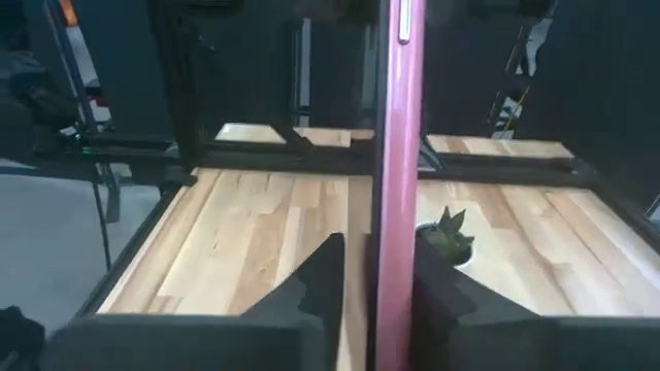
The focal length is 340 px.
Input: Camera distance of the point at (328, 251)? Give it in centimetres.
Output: 8.8 centimetres.
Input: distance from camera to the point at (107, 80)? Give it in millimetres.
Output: 1474 millimetres.
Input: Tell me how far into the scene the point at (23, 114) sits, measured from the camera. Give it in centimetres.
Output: 54.3 centimetres.
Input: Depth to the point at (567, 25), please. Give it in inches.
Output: 44.7 inches.
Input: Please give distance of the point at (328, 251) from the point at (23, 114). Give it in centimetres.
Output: 69.3 centimetres.
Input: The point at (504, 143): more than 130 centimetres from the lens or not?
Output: No.
